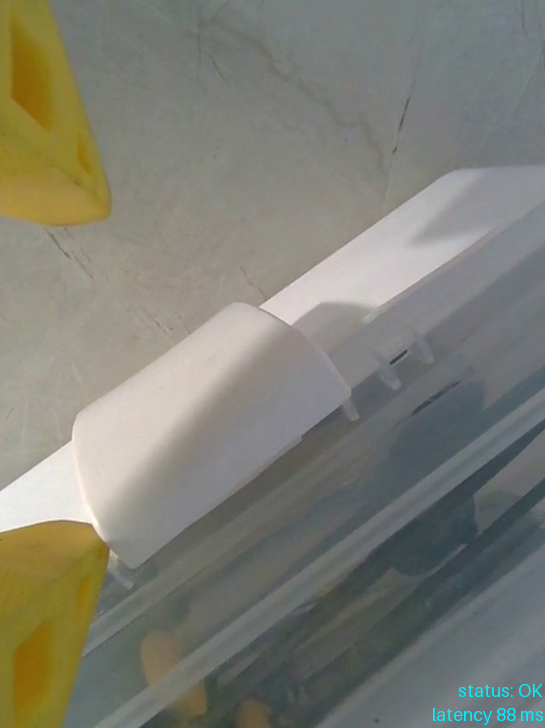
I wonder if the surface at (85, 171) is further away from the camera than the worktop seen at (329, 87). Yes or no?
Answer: no
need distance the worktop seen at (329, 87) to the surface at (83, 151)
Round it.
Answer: 10 cm or so.
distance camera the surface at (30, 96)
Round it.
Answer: The camera is 7 cm from the surface at (30, 96).
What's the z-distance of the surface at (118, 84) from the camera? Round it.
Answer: Depth: 14 cm.
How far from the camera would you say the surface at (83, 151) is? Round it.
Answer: Roughly 8 cm from the viewpoint.
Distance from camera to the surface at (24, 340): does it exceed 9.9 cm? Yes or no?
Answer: yes
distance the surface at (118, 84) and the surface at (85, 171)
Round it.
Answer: Around 7 cm, point to point.
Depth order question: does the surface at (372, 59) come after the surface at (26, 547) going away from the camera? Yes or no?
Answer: yes
